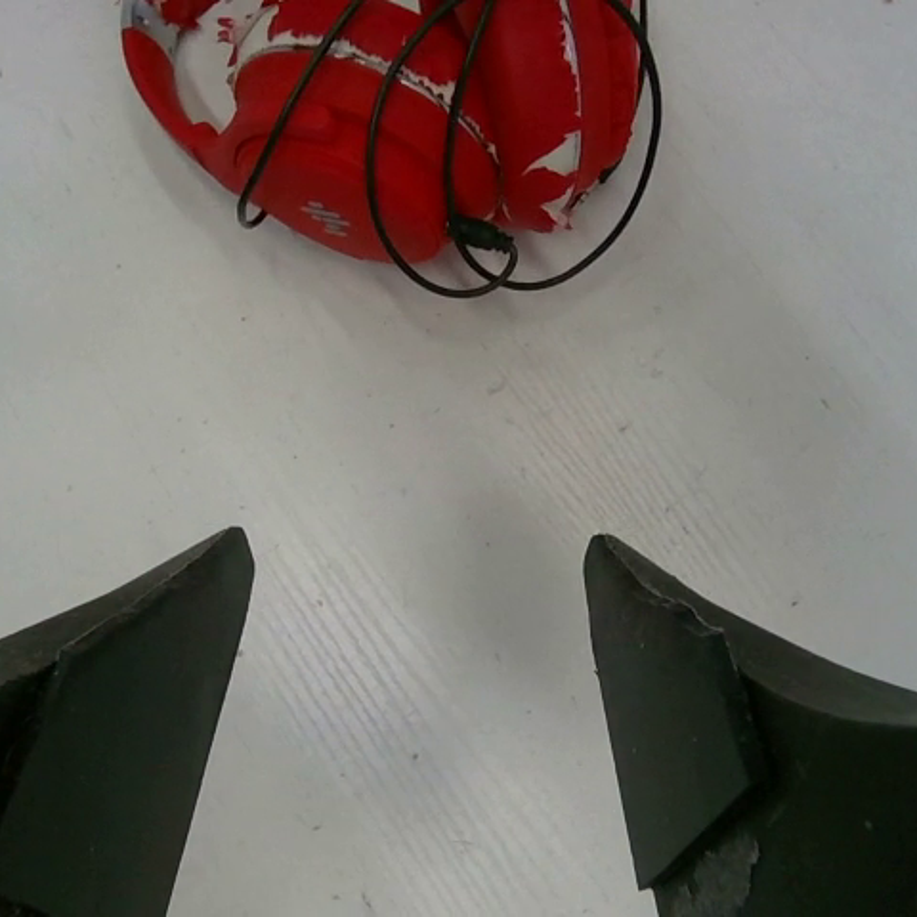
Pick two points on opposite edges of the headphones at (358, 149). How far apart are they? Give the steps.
Physical size ~ 16.7 cm
Opposite edges: (184, 149), (656, 149)
Size in the image = 656 - 184 = 472 px
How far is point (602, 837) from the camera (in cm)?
25.0
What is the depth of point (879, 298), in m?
0.253
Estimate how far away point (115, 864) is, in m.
0.091
